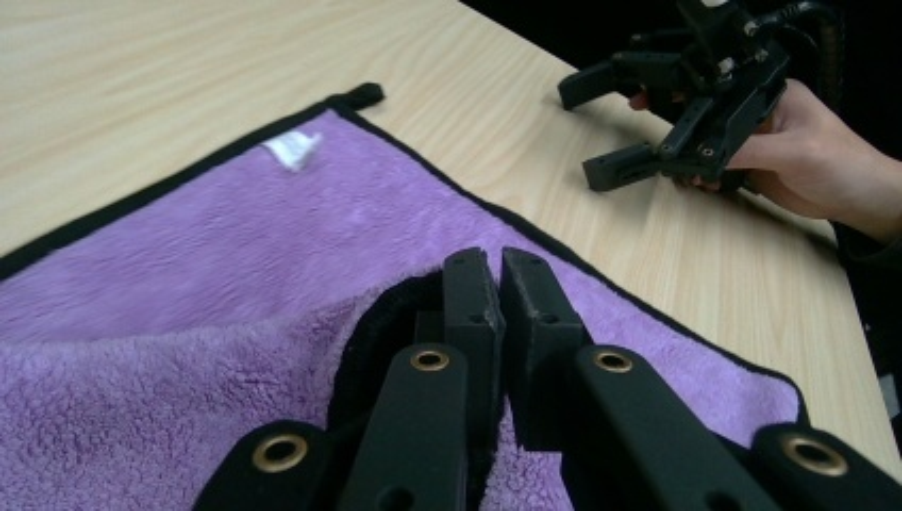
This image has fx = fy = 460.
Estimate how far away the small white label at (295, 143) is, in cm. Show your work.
Real size ≈ 1.7 cm
Edge pixels: (285, 133), (309, 157)
Size in pixels = sqrt((309 - 285)^2 + (157 - 133)^2) = 34 px
Distance from the camera = focal length * real size / size in pixels = 460 * 1.7 / 34 = 23.0 cm
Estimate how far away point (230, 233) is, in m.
0.19
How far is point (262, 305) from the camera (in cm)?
17.3
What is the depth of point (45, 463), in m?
0.12
